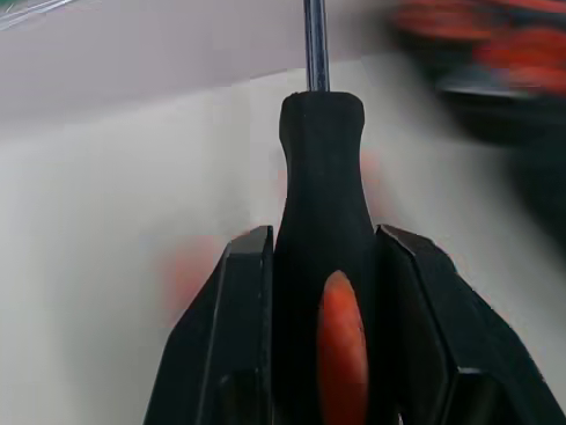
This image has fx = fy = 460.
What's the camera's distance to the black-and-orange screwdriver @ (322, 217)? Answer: about 8.4 cm
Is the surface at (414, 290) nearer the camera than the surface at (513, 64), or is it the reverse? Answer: the surface at (414, 290)
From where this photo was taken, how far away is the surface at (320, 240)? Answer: about 8.1 cm
